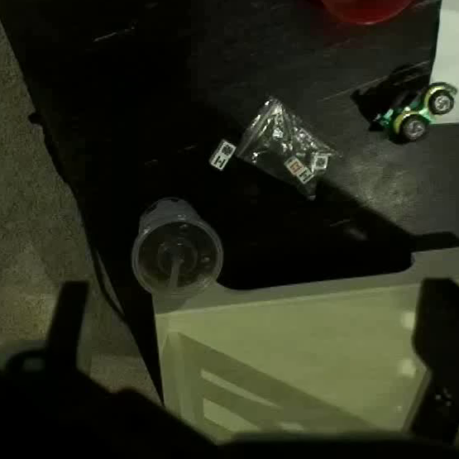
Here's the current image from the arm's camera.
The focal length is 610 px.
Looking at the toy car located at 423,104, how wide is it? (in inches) 1.9 in
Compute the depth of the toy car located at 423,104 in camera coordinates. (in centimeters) 66.5 cm
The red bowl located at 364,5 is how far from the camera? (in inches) 25.9 in
